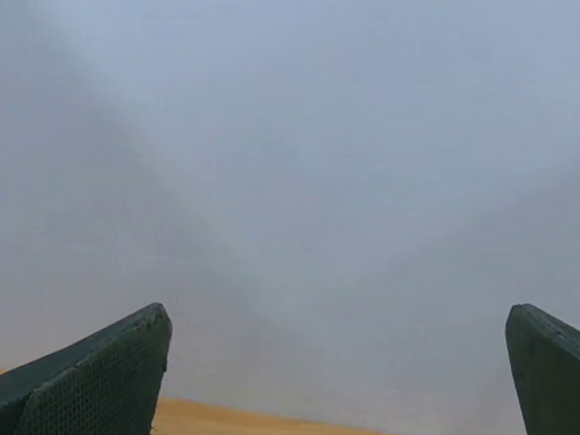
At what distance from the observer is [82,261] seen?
60.9cm

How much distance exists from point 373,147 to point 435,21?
0.111 metres

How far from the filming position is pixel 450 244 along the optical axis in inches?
20.11

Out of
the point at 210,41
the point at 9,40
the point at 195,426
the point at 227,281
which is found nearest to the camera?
the point at 210,41

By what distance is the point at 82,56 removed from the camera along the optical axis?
472 millimetres

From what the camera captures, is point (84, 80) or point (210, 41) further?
point (84, 80)

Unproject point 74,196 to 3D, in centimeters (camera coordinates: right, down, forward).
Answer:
(-20.0, -1.9, 56.0)

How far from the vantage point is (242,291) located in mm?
592

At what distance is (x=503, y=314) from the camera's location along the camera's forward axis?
1.800ft

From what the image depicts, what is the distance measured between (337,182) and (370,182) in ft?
0.094

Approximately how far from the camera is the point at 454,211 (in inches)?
19.27

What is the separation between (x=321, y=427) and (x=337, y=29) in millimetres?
486

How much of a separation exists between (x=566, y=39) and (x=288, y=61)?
0.660 ft

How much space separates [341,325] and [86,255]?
0.270 metres

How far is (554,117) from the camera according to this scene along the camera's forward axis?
1.388 feet

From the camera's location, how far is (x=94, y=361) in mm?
103

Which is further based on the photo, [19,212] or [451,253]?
[19,212]

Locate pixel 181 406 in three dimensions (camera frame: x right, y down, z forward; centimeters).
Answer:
(-13.4, 23.5, 71.9)

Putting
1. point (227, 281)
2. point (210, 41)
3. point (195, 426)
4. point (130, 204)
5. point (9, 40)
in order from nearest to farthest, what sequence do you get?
point (210, 41), point (9, 40), point (130, 204), point (227, 281), point (195, 426)

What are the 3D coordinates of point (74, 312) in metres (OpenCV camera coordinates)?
(-0.238, 0.107, 0.660)

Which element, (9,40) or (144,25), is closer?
(144,25)

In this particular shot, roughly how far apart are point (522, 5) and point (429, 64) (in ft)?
0.243

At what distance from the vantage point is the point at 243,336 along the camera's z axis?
633 mm
